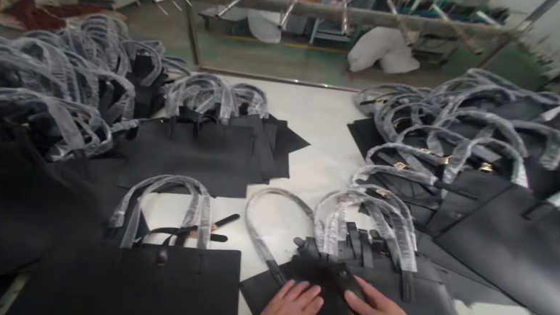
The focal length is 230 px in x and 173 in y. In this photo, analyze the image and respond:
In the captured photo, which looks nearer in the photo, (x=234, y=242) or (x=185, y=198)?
(x=234, y=242)

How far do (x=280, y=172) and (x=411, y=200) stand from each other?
359 mm

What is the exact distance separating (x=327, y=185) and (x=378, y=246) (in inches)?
9.01

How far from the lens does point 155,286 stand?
0.385 m

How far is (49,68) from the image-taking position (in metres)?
0.480

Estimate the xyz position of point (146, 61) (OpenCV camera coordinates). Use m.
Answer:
(-0.489, -0.464, 0.832)

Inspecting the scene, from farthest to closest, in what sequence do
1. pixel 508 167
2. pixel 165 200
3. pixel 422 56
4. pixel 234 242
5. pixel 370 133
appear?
pixel 422 56 → pixel 370 133 → pixel 508 167 → pixel 165 200 → pixel 234 242

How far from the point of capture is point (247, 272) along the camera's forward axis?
0.446 m

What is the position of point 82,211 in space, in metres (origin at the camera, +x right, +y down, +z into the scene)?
(-0.439, 0.159, 0.450)

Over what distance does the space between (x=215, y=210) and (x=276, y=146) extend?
0.319 meters

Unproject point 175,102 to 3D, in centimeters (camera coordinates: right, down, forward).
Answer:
(-32.5, -22.6, 69.6)

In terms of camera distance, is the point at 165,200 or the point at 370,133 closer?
the point at 165,200

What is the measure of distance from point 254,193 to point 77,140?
436 mm

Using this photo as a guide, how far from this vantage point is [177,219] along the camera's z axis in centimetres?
49.8

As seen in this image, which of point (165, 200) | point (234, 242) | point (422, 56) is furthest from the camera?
point (422, 56)

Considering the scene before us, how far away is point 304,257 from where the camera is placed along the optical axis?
47.6 cm

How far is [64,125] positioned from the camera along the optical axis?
45.9cm

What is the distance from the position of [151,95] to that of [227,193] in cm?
56.0

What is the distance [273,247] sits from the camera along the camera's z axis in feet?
1.619

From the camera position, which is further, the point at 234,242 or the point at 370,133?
the point at 370,133

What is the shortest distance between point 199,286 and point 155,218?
22.4 centimetres

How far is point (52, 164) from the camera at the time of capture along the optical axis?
46.4cm

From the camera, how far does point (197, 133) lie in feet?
2.157
